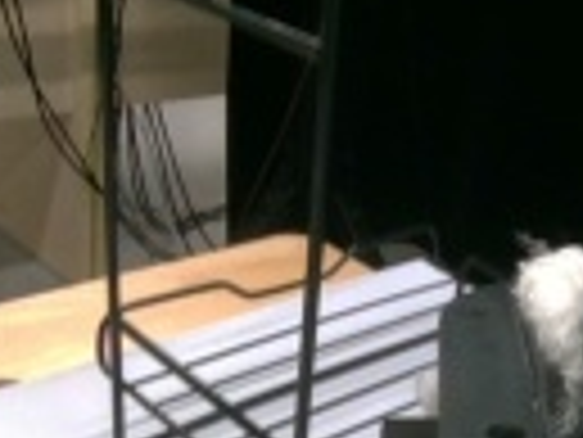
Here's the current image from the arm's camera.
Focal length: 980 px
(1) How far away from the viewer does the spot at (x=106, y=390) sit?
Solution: 43.7 cm
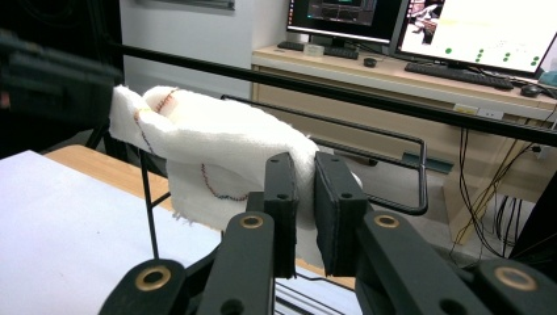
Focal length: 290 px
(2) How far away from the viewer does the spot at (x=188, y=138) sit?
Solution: 11.8 cm
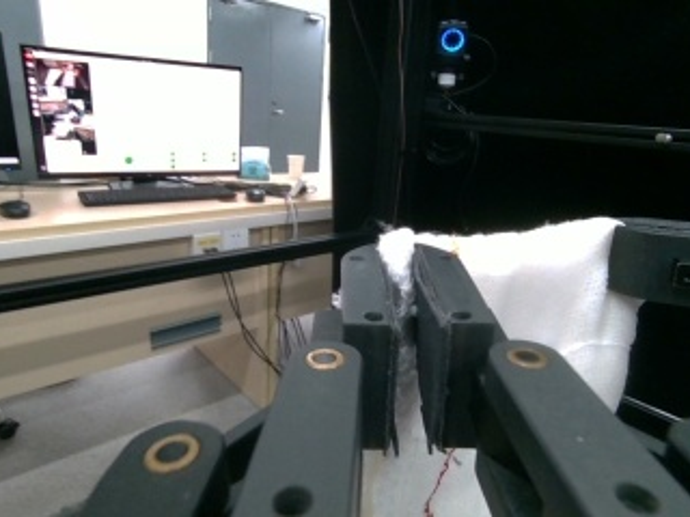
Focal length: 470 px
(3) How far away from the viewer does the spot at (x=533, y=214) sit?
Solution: 114.0 cm
